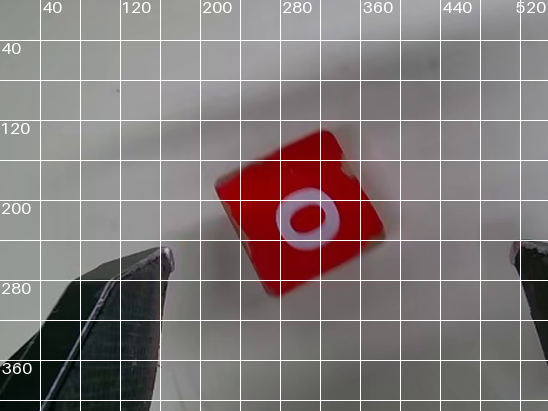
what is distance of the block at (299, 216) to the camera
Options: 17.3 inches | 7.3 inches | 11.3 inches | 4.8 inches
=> 4.8 inches
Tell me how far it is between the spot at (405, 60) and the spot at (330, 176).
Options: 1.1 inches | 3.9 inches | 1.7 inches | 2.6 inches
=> 1.7 inches
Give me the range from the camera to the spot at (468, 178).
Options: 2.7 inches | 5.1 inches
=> 5.1 inches
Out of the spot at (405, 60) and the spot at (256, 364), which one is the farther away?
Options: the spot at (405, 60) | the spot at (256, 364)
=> the spot at (405, 60)
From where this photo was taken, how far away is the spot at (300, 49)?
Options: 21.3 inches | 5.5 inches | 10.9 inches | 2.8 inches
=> 5.5 inches
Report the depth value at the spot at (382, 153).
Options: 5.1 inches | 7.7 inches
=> 5.1 inches
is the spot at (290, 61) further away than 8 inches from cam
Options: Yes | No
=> No
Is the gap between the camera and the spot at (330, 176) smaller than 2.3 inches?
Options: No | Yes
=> No
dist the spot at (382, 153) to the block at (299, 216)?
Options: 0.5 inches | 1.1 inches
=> 1.1 inches
